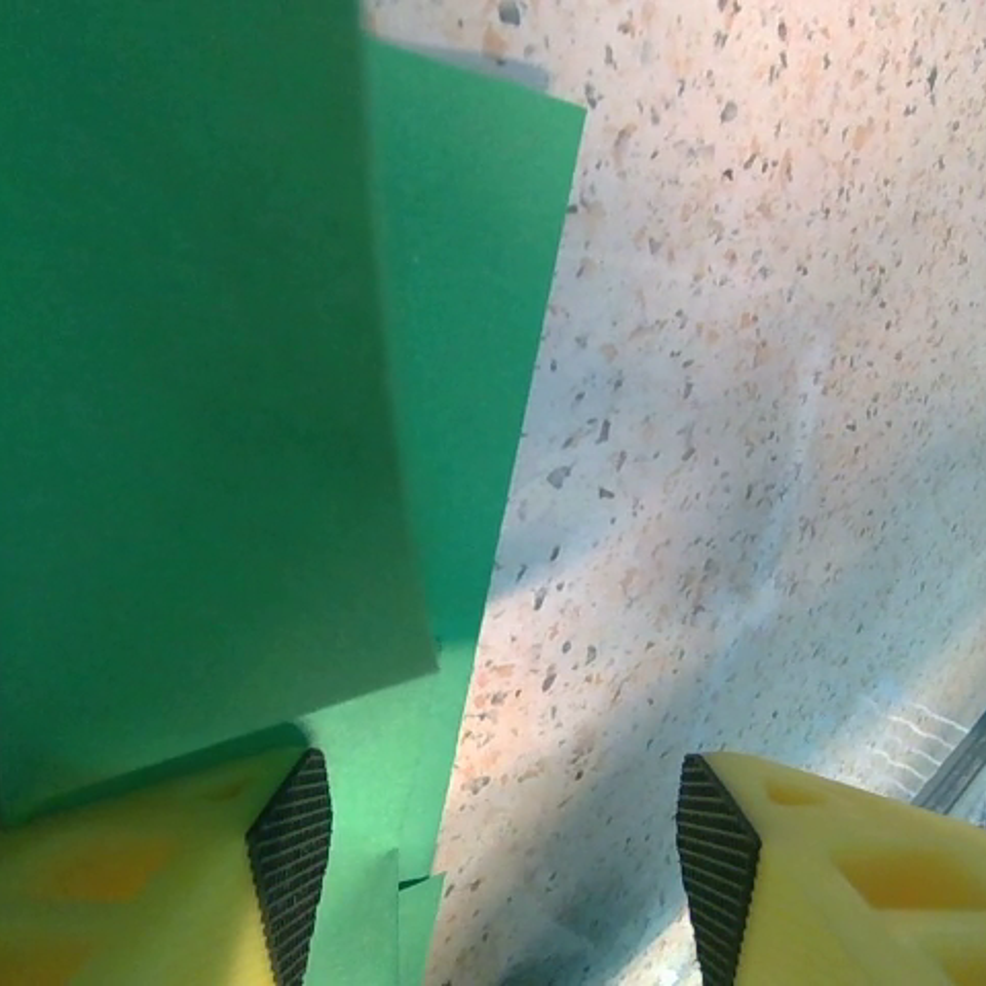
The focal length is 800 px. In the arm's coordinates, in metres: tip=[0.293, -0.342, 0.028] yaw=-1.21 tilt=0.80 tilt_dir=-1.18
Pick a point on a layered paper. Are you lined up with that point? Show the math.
Layered paper: pixel (163, 370)
Spot straight below the gripper: (413, 719)
Offset right in the picture ≈ -0.023 m
Offset up in the picture ≈ 0.052 m
Picture right, in the arm's axes = (cos(yaw), sin(yaw)) = (cos(-1.21), sin(-1.21)) = (0.353, -0.936)
Picture up, in the arm's axes = (-sin(yaw), cos(yaw)) = (0.936, 0.353)
Move = offset right × picture right + offset up × picture up = -0.023 × (0.353, -0.936) + 0.052 × (0.936, 0.353) = (0.041, 0.040) m
New position = tip + move = (0.293, -0.342) + (0.041, 0.040) = (0.334, -0.302) m
Length of the move = √(0.041² + 0.040²) = 0.057 m
Lined up (within 0.02 m)? 0.057 ≥ 0.02, so no
